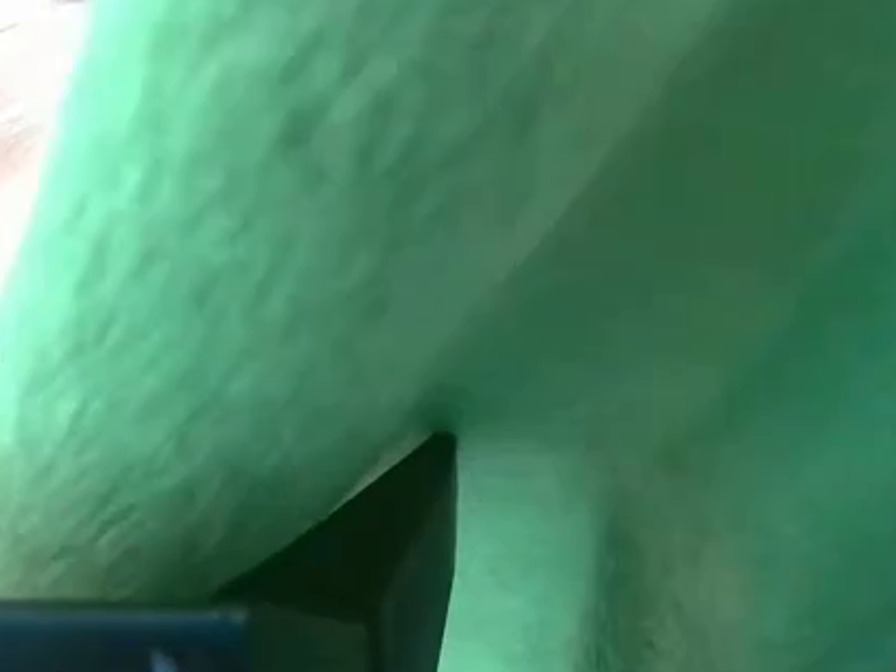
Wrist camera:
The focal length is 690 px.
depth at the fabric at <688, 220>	85 mm
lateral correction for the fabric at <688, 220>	14 mm right
